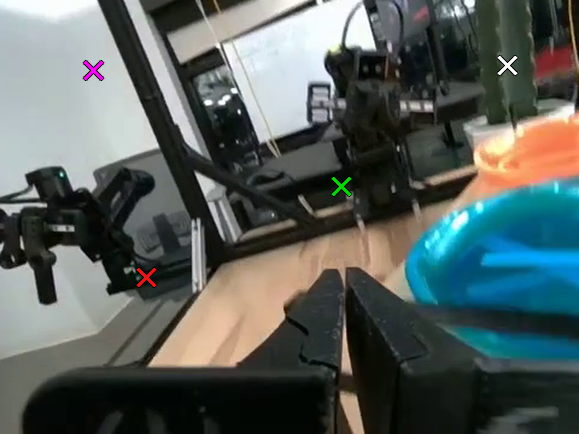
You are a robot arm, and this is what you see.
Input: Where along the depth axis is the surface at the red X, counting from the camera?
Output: 90.0 cm
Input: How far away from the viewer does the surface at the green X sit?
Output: 112.7 cm
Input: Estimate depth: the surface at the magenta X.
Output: 285.4 cm
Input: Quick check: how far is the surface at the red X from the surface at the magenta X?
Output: 253.5 cm
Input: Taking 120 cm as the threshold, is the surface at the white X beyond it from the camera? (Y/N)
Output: N
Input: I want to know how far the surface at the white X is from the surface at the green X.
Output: 65.1 cm
